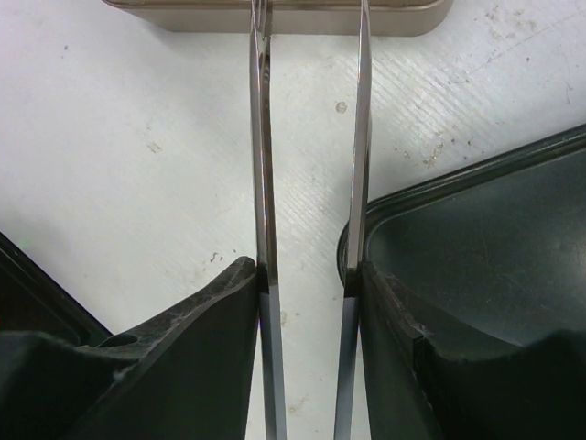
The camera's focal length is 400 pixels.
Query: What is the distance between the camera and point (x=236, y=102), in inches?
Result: I'd say 9.9 in.
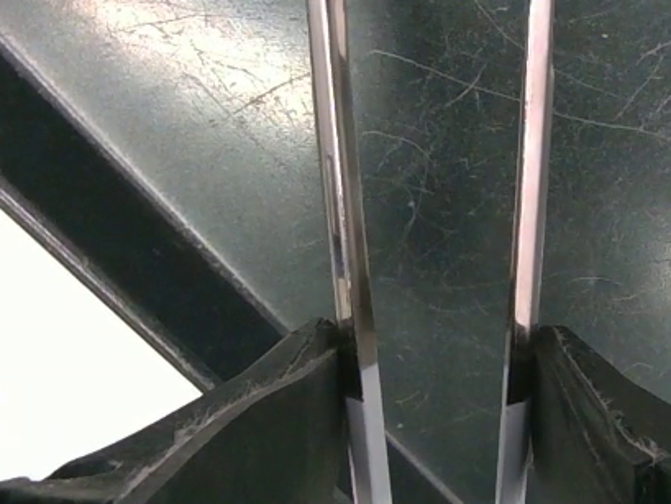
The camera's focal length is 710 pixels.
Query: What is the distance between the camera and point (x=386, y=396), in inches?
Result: I'd say 8.3 in.
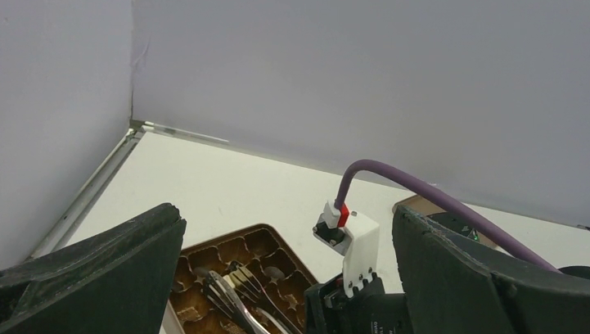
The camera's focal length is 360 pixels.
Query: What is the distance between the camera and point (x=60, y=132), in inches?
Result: I'd say 19.8 in.
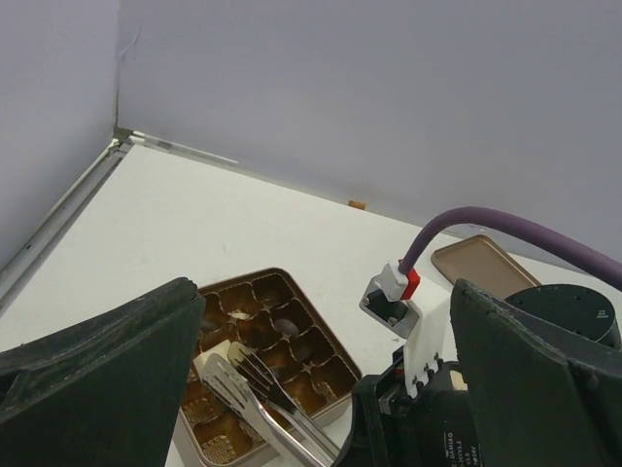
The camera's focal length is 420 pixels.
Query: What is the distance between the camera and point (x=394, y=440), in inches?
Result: I'd say 9.5 in.
